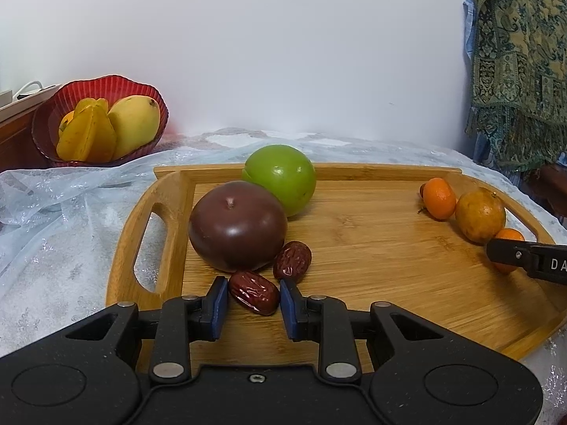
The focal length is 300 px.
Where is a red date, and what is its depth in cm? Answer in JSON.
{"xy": [250, 288], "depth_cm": 15.8}
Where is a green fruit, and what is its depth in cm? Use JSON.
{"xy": [281, 168], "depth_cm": 21.8}
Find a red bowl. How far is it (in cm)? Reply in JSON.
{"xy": [110, 87], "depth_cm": 43.4}
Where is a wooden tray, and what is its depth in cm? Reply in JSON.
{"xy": [368, 238], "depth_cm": 22.7}
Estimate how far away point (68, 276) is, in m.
0.19
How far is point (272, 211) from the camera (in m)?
0.19
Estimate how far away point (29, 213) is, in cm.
24.7
